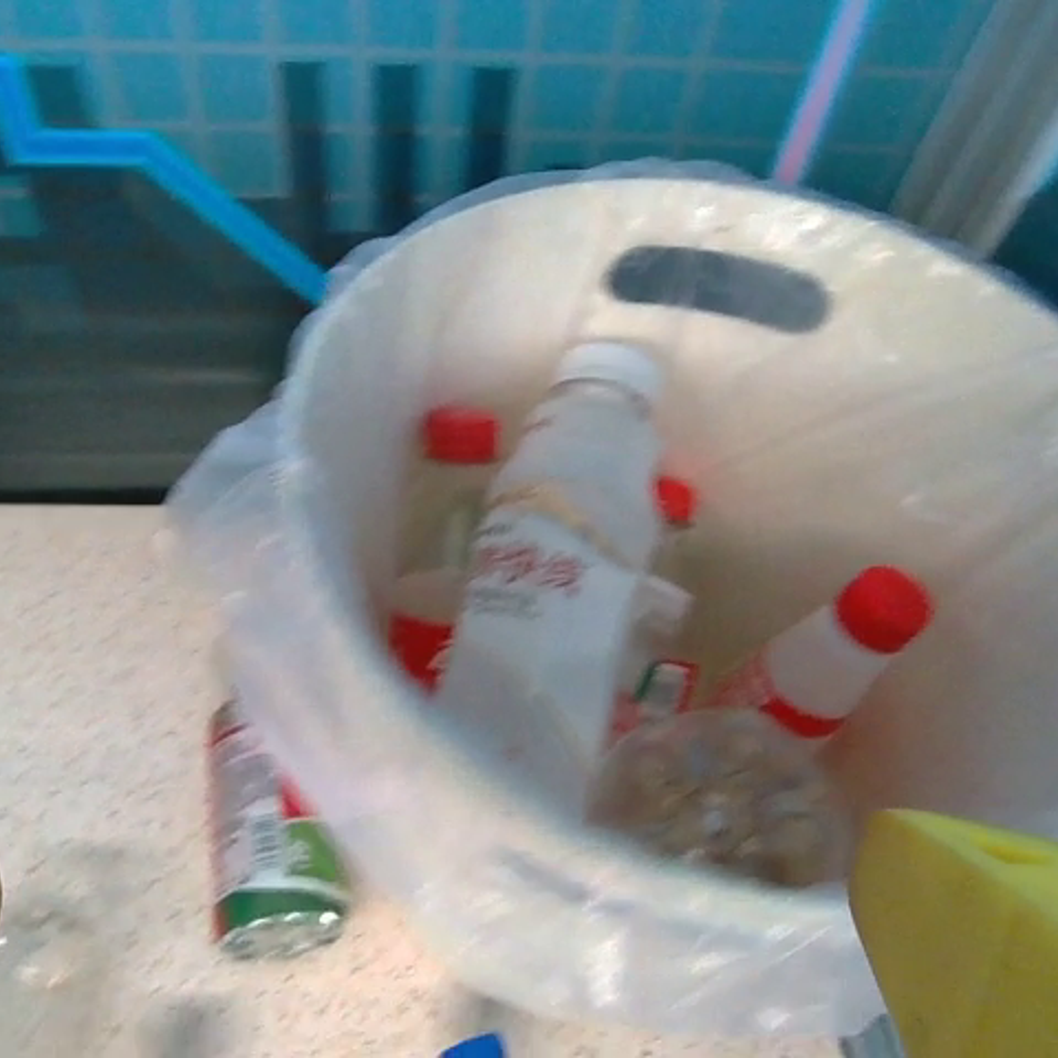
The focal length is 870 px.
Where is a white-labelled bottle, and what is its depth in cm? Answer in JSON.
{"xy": [569, 534], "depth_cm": 30.0}
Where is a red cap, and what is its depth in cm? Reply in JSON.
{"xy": [882, 607], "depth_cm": 32.2}
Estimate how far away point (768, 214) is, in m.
0.317
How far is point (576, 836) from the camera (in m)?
0.177
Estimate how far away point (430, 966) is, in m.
0.431
